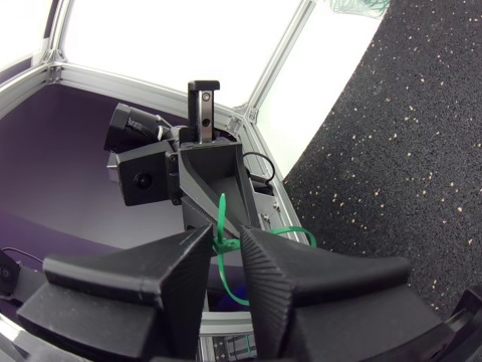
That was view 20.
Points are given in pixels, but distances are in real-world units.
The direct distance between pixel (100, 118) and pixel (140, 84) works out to 2020 mm.
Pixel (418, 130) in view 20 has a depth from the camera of 242 mm.
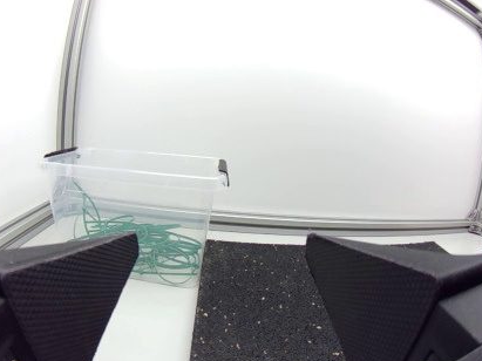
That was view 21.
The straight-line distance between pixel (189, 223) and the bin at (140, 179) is 86 mm.
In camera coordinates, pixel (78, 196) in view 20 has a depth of 1388 mm.
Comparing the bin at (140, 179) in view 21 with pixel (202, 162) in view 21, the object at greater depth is pixel (202, 162) in view 21.
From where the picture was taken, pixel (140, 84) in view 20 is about 632 mm away.
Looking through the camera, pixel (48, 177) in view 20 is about 1308 mm away.
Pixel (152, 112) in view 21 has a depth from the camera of 585 mm.
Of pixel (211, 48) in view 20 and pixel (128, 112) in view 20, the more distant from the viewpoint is pixel (211, 48) in view 20.
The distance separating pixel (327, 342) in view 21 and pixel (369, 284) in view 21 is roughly 266 mm.
